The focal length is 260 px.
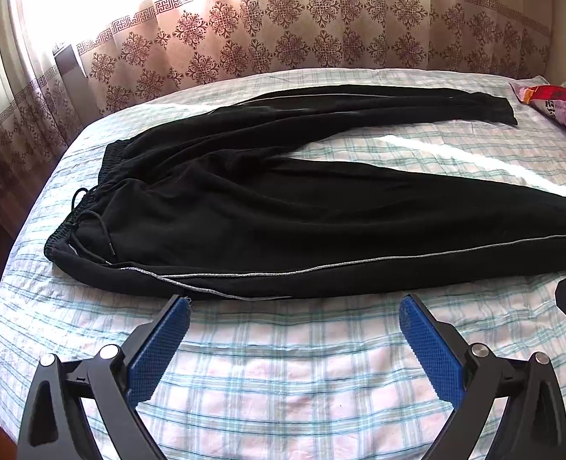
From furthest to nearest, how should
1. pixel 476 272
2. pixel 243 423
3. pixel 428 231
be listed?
pixel 428 231 → pixel 476 272 → pixel 243 423

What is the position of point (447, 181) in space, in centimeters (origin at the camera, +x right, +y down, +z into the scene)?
(20.2, -5.9, 26.4)

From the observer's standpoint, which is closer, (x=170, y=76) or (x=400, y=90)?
(x=400, y=90)

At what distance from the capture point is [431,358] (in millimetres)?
74

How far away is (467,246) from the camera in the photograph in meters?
0.213

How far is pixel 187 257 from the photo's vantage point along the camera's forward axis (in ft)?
0.850

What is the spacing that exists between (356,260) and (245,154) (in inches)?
7.67

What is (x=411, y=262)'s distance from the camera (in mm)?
205

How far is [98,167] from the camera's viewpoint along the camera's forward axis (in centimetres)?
43.1

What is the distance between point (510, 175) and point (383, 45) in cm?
65.4

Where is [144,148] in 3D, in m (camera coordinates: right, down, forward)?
(-0.242, -0.140, 0.383)

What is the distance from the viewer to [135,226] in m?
0.290

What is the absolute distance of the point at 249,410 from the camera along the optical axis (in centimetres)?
15.2

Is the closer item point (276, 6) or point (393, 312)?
point (393, 312)

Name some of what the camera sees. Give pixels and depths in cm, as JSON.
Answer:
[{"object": "patterned curtain", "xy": [295, 31], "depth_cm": 67.1}]

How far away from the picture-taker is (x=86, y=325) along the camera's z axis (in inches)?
8.65

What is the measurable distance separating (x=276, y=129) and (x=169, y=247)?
0.218 m

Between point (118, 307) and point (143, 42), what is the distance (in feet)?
2.936
